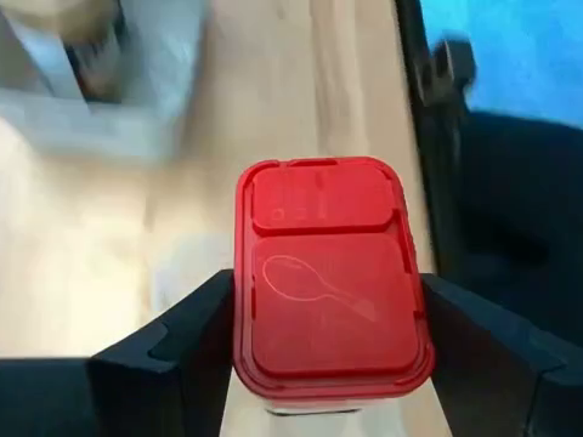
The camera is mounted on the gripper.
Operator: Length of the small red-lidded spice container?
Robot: Roughly 2.5 inches.
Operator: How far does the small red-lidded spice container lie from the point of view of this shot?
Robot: Around 3.8 inches.
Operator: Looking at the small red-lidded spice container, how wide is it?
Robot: My estimate is 1.8 inches.
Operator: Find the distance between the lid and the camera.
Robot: Approximately 3.5 inches.
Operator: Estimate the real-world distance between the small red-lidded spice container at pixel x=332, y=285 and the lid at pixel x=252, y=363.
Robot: Somewhere around 1.0 inches.
